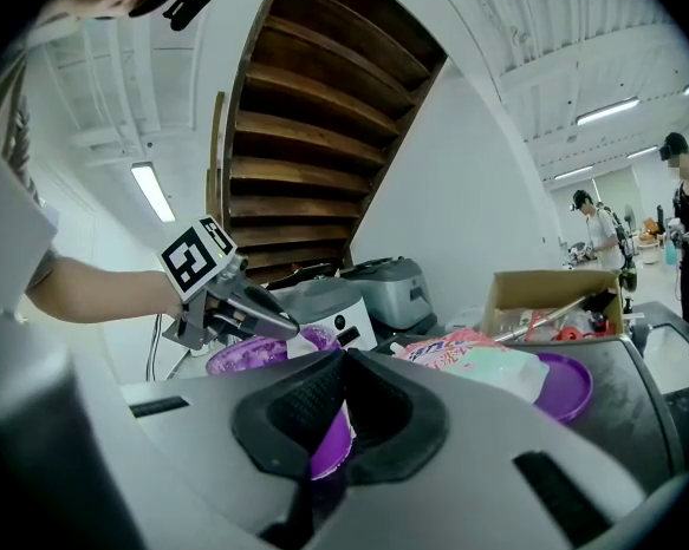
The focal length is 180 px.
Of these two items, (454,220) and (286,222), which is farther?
(286,222)

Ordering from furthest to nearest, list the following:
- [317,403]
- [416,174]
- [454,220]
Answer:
[416,174] → [454,220] → [317,403]

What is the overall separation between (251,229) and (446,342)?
1.48 m

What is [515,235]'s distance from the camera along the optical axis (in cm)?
81.0

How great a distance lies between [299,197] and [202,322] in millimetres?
1372

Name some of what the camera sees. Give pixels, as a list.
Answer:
- purple scoop (327, 442)

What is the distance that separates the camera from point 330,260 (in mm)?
2021

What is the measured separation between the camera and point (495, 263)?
931 mm

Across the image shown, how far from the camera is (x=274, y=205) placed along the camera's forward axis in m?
1.23

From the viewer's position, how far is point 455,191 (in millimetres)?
1019

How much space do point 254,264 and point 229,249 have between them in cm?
147.8

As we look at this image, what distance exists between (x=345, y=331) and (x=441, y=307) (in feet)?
3.23

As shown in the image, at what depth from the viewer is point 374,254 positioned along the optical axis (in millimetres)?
1715

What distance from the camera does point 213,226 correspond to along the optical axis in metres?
0.19

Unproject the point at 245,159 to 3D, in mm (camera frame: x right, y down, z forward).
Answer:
(-626, -704, 900)

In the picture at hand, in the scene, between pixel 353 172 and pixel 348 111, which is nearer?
pixel 348 111

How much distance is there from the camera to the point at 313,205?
1421 mm

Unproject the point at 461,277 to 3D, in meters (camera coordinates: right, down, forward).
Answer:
(0.826, 0.031, 1.120)
